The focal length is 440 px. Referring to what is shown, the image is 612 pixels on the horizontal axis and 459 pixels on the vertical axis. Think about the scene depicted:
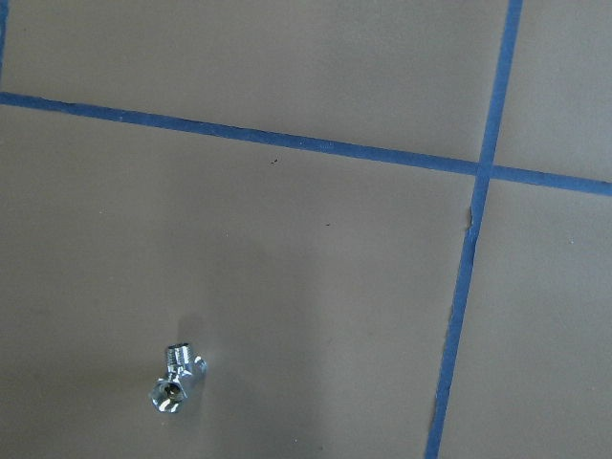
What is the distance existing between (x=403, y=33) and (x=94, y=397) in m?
0.384

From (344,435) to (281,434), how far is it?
0.167 ft

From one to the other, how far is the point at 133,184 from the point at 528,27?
328 millimetres

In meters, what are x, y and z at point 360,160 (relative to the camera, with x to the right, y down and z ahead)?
(0.041, -0.053, 0.344)

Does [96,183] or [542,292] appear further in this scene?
[96,183]

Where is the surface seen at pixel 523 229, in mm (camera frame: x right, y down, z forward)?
(165, 1, 337)

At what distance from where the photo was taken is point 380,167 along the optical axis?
343 mm

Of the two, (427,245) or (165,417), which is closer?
(427,245)

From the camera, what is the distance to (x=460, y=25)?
334mm

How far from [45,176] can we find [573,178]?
0.417m

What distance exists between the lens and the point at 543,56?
1.084ft

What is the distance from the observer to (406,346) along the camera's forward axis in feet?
1.140

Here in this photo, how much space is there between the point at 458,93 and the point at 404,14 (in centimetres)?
7.3

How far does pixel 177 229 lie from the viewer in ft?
1.172

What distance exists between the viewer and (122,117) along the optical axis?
0.356m

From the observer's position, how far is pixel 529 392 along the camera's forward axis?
34.2cm

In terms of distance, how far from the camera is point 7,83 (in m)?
0.362

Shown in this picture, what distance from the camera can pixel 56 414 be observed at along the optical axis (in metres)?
0.371

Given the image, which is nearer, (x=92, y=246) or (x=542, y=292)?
(x=542, y=292)

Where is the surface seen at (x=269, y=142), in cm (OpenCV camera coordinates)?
(-3.0, -6.7, 34.8)

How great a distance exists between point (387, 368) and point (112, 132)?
0.291 m
